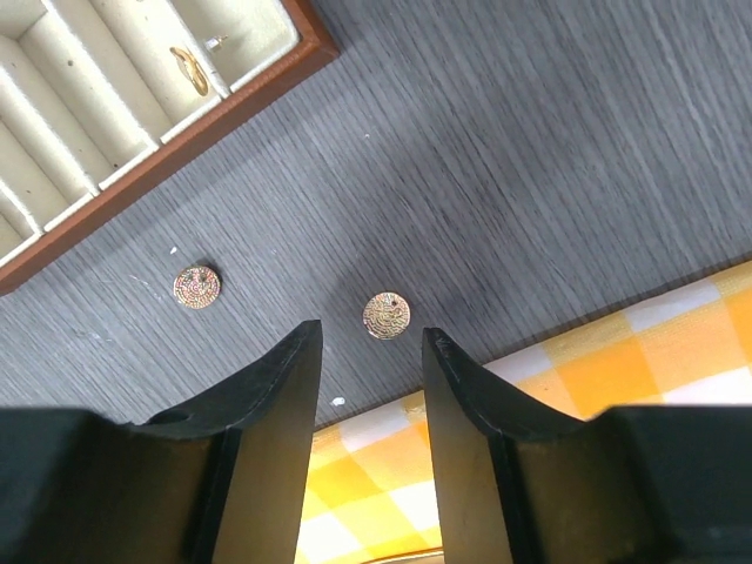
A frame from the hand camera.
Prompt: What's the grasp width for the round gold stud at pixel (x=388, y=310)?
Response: 0.016 meters

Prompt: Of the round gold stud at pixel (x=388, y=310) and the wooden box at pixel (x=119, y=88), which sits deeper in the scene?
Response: the round gold stud

